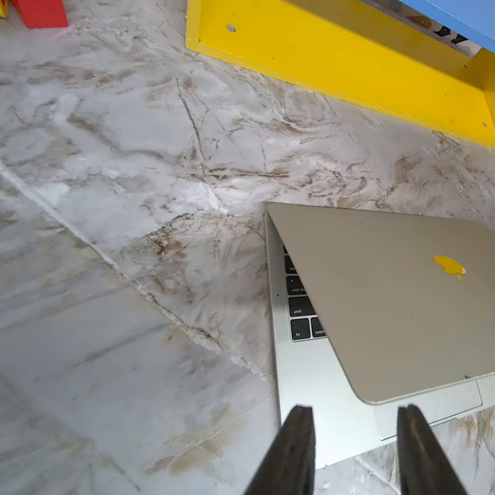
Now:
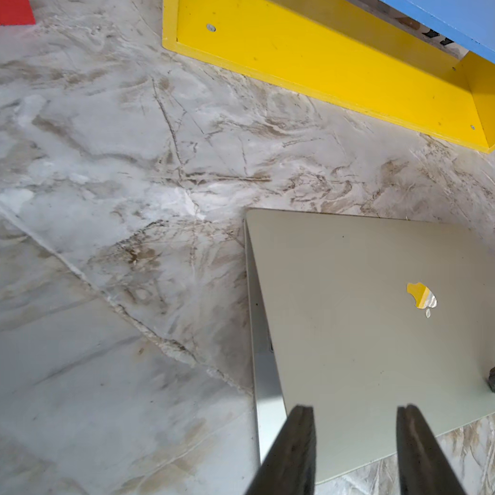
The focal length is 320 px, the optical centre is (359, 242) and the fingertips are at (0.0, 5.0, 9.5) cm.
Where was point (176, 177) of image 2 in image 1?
[200, 172]
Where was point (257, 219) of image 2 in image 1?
[279, 211]
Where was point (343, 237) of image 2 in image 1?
[364, 226]
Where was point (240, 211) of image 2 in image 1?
[260, 206]
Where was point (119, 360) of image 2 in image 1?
[150, 346]
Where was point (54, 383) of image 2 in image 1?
[91, 366]
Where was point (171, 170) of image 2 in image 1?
[195, 166]
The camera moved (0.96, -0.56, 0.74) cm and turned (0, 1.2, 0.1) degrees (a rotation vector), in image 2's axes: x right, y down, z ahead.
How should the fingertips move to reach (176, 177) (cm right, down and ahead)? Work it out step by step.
Same point in image 1: (200, 172)
Lens distortion: small
Without the rotation = (200, 172) rotated by (0, -1.2, -0.1) degrees = (191, 172)
Disparity in x = 191 - 176 = 15 px
Pixels from centre = 191 - 359 = -168 px
Depth = (focal length × move right - pixels from centre × move ahead) / disparity = (320 × 0.96 - (-168) × 0.74) / 15 = (307.2 - (-124.32)) / 15 = 431.52 / 15 = 28.8 cm
Right of the camera ≈ -16.6 cm
Down from the camera ≈ -5.5 cm
Offset = (right, down, depth) - fingertips = (-16.6, -5.5, 28.8) - (0.0, 5.0, 9.5) = (-16.6, -10.5, 19.3) cm
Would closing now pinch that exact spot? no
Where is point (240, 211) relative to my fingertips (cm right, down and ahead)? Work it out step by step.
Same point in image 1: (260, 206)
Lens distortion: small
Without the rotation = (260, 206) rotated by (0, -1.2, -0.1) degrees = (253, 206)
Disparity in x = 253 - 240 = 13 px
Pixels from centre = 253 - 359 = -106 px
Depth = (focal length × move right - pixels from centre × move ahead) / disparity = (320 × 0.96 - (-106) × 0.74) / 13 = (307.2 - (-78.44)) / 13 = 385.64 / 13 = 29.7 cm
Right of the camera ≈ -11.0 cm
Down from the camera ≈ -2.7 cm
Offset = (right, down, depth) - fingertips = (-11.0, -2.7, 29.7) - (0.0, 5.0, 9.5) = (-11.0, -7.7, 20.2) cm
Would closing now pinch that exact spot? no
